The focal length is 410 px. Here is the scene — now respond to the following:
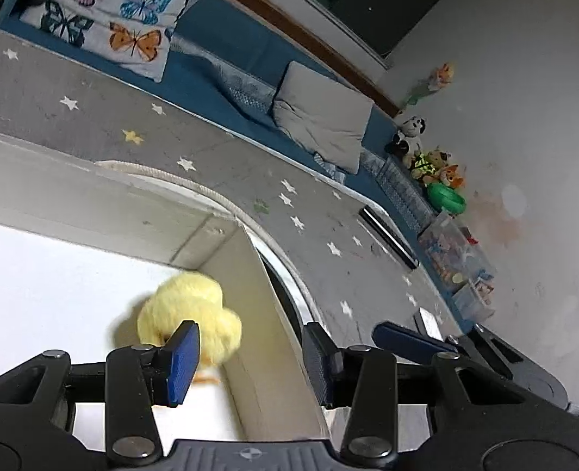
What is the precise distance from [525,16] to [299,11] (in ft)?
5.25

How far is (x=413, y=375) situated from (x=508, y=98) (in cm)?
267.1

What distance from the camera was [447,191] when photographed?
229.8 cm

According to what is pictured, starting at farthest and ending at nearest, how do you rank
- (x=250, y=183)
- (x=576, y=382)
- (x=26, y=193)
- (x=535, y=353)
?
(x=535, y=353)
(x=576, y=382)
(x=250, y=183)
(x=26, y=193)

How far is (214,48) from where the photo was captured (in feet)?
5.68

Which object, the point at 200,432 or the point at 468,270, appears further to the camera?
the point at 468,270

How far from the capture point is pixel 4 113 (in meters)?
0.30

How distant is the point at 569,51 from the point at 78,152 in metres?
2.76

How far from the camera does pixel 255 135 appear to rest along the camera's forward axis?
170.7 centimetres

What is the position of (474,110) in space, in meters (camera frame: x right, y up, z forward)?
(1.219, 0.803, 2.364)

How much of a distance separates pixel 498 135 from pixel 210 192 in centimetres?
231.3

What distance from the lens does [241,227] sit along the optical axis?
32.5 centimetres

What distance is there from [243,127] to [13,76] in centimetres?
136.8

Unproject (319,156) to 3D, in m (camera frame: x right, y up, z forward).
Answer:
(0.158, 0.407, 2.079)

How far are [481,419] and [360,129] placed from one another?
229.5 centimetres

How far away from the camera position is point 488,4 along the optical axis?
239.1 cm

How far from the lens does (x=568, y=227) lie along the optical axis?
5.928ft

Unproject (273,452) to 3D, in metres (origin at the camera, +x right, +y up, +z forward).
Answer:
(-0.002, -0.036, 0.061)

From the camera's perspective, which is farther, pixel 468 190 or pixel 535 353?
pixel 468 190

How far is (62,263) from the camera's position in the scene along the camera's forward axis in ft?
0.82

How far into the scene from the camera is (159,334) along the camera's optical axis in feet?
0.75

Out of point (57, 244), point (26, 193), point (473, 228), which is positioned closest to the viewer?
point (26, 193)

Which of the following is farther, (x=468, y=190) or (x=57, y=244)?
(x=468, y=190)
